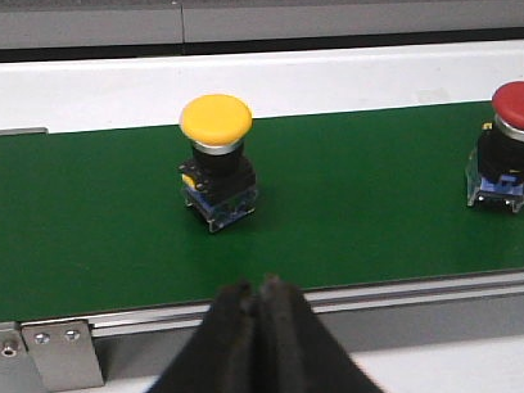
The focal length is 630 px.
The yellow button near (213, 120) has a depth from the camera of 32.4cm.
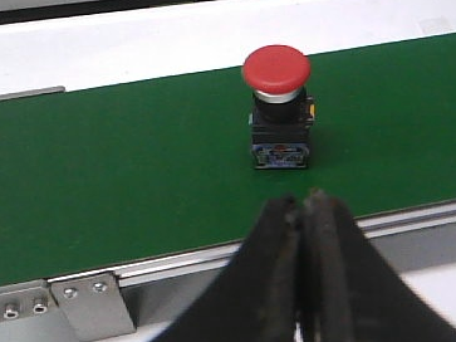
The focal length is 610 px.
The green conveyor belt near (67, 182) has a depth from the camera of 37.6cm.
